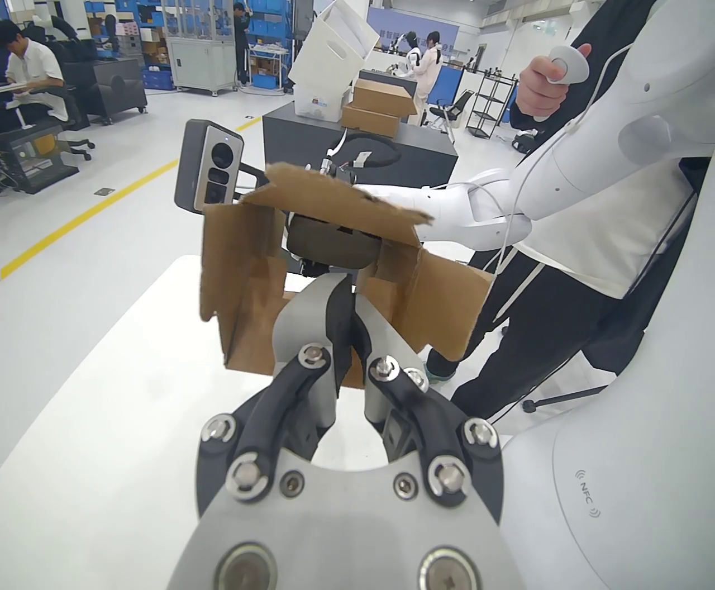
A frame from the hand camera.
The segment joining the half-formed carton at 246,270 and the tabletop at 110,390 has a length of 0.51 meters.
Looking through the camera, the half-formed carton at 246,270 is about 0.13 meters away.
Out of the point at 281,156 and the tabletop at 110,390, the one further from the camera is the point at 281,156.
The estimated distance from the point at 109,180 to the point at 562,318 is 3.20 meters.
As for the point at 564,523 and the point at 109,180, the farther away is the point at 109,180.
